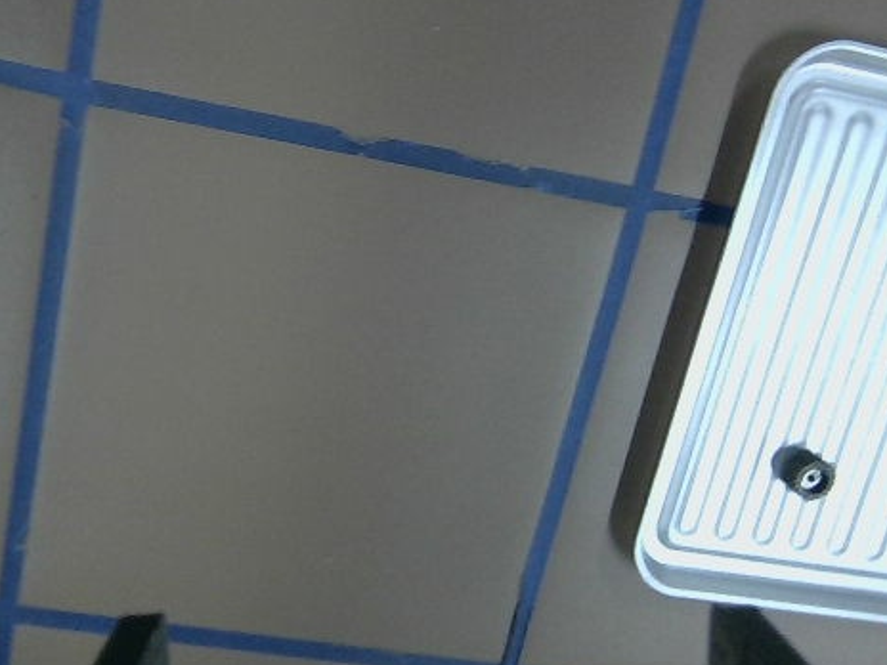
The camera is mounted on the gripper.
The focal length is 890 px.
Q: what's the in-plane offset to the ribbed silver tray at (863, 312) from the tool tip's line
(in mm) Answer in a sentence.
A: Shift 216 mm right and 29 mm up.
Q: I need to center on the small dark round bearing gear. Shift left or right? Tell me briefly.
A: Right for the small dark round bearing gear.
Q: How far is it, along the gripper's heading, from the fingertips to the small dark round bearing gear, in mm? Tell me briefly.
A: 253 mm forward.
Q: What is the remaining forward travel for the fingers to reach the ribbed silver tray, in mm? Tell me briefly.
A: 254 mm in the pointing direction.
